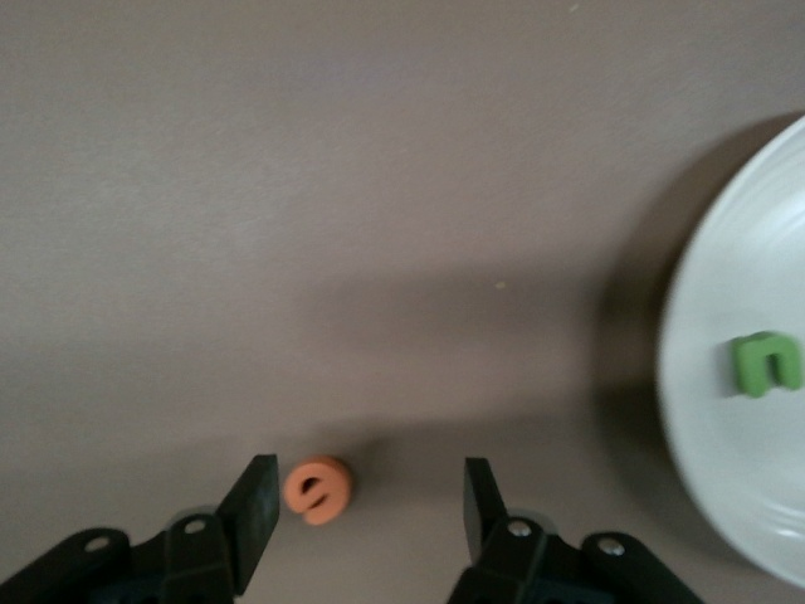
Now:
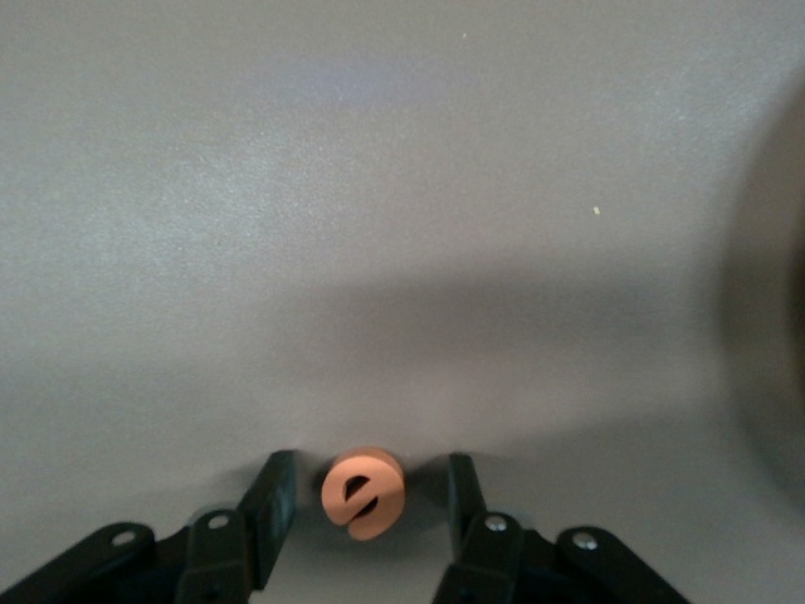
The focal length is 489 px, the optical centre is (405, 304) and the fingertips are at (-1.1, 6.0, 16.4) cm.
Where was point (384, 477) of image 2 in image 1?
[334, 479]
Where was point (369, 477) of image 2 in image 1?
[322, 478]
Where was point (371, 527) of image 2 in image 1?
[322, 515]
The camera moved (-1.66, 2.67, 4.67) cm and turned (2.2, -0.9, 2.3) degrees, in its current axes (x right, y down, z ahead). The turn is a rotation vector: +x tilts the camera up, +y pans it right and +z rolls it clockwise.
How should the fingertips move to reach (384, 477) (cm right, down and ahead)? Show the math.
In image 1: (334, 479)
Lens distortion: small
With the camera's turn undone = (334, 479) rotated by (-2.2, 0.9, -2.3) degrees = (348, 503)
Shift in x = 348 - 384 = -36 px
Pixels from centre = 348 - 405 = -57 px
Depth = (focal length · move right - pixels from centre · move ahead) / shift = (489 · (-1.66) - (-57) · 4.67) / (-36) = (-811.74 - (-266.19)) / (-36) = -545.55 / (-36) = 15.2 cm
Right of the camera = (x - centre x) · depth / focal length = (384 - 405) · 15.2 / 489 = -0.7 cm
Down from the camera = (y - centre y) · depth / focal length = (477 - 304) · 15.2 / 489 = 5.4 cm
Offset = (right, down, depth) - fingertips = (-0.7, 5.4, 15.2) - (-1.1, 6.0, 16.4) = (0.4, -0.6, -1.2) cm
Would the fingertips close on that exact spot? yes
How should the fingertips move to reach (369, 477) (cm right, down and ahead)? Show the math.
In image 1: (322, 478)
Lens distortion: small
With the camera's turn undone = (322, 478) rotated by (-2.2, 0.9, -2.3) degrees = (336, 502)
Shift in x = 336 - 369 = -33 px
Pixels from centre = 336 - 405 = -69 px
Depth = (focal length · move right - pixels from centre · move ahead) / shift = (489 · (-1.66) - (-69) · 4.67) / (-33) = (-811.74 - (-322.23)) / (-33) = -489.51 / (-33) = 14.8 cm
Right of the camera = (x - centre x) · depth / focal length = (369 - 405) · 14.8 / 489 = -1.1 cm
Down from the camera = (y - centre y) · depth / focal length = (477 - 304) · 14.8 / 489 = 5.2 cm
Offset = (right, down, depth) - fingertips = (-1.1, 5.2, 14.8) - (-1.1, 6.0, 16.4) = (0.0, -0.8, -1.6) cm
Would the fingertips close on that exact spot? yes
